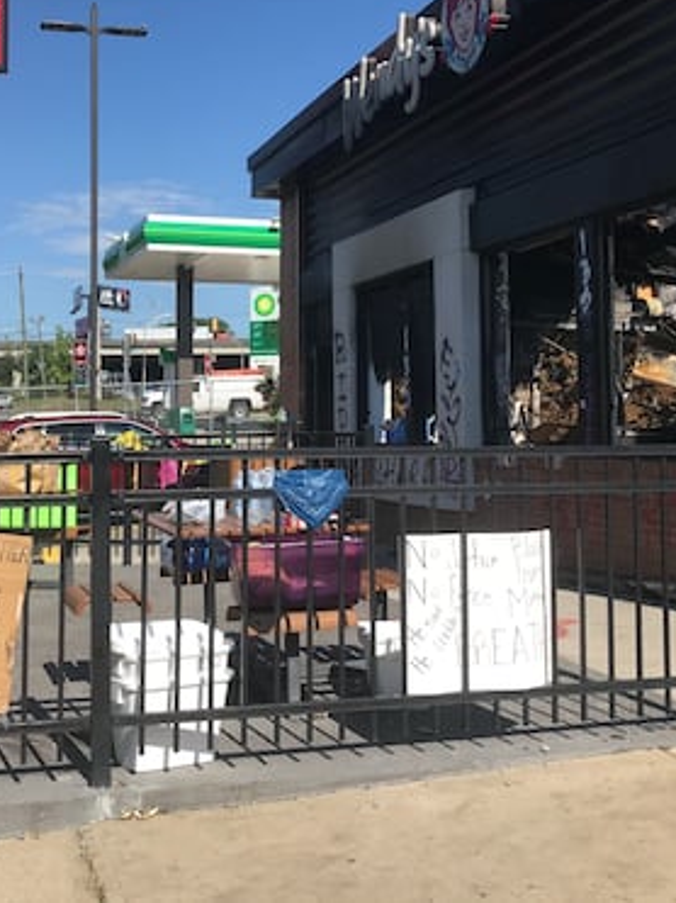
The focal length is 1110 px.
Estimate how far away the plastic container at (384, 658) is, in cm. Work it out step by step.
Edges: (380, 620), (387, 698)
True span ≈ 39.5 cm
Span in pixels = sqrt((387 - 380)^2 + (698 - 620)^2) = 78 px
Depth = focal length * true span / span in pixels = 1110 * 39.5 / 78 = 562.1 cm
